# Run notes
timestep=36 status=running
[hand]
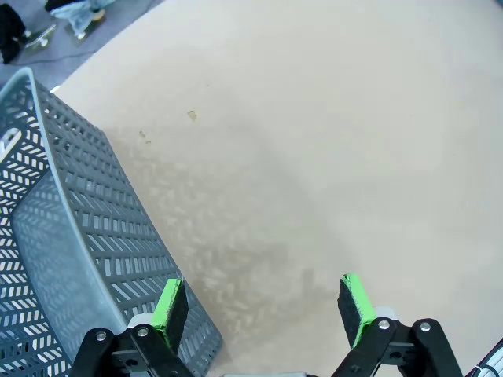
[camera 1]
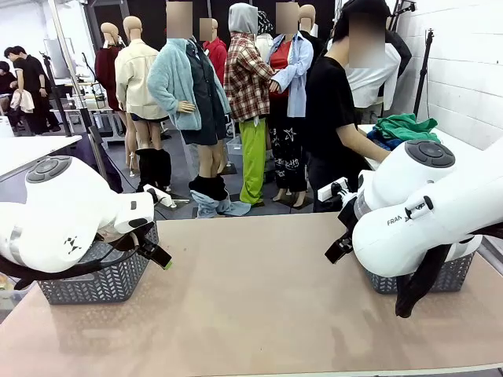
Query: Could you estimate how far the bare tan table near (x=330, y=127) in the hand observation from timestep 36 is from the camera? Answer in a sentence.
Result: Its depth is about 257mm.
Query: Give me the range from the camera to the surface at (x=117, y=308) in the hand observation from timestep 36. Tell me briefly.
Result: Somewhere near 137mm.
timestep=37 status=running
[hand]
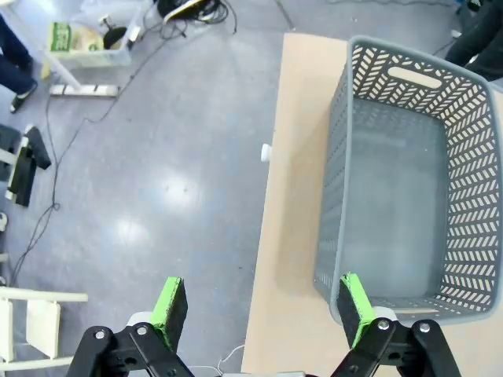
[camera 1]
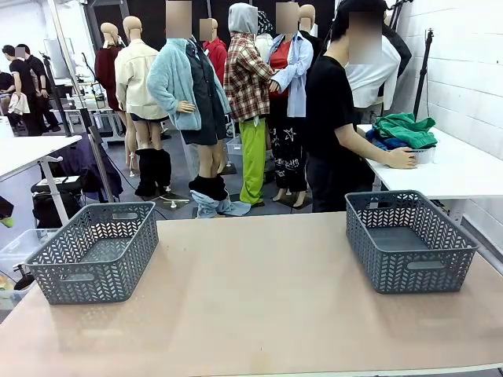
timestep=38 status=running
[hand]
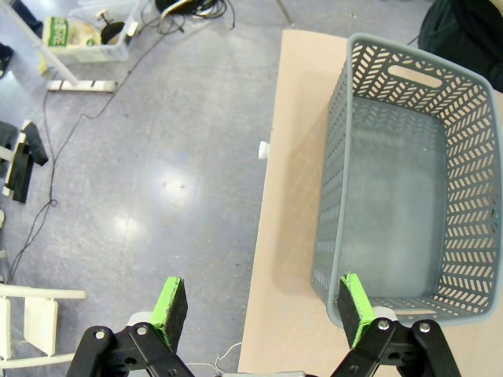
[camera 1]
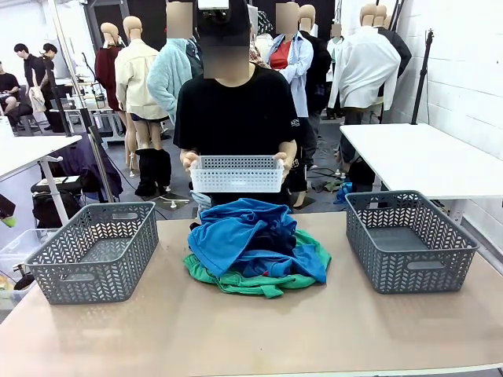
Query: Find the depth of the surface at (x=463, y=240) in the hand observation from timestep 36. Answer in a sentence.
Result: The camera is 221mm from the surface at (x=463, y=240) in the hand observation from timestep 36.
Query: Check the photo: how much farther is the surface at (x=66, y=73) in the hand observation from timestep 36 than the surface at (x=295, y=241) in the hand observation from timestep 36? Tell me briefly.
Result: About 1191mm further away.
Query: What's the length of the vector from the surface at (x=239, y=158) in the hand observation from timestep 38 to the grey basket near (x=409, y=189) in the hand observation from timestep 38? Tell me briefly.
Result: About 954mm, straight-line.
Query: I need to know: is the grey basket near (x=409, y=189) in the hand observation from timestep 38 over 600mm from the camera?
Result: No.
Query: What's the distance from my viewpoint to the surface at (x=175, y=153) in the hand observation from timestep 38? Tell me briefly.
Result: Depth: 1271mm.
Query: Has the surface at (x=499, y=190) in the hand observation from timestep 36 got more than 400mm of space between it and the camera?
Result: No.
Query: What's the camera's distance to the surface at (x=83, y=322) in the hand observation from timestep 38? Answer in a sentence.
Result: I'd estimate 1150mm.
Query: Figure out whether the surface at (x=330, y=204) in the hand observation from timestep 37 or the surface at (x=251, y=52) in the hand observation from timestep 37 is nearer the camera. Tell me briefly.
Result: The surface at (x=330, y=204) in the hand observation from timestep 37.
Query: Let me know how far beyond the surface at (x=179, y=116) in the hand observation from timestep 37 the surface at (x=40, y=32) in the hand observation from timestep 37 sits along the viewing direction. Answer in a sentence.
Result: That's about 234mm.
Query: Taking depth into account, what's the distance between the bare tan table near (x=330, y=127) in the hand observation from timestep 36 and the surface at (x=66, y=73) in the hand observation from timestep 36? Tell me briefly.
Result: roughly 1855mm
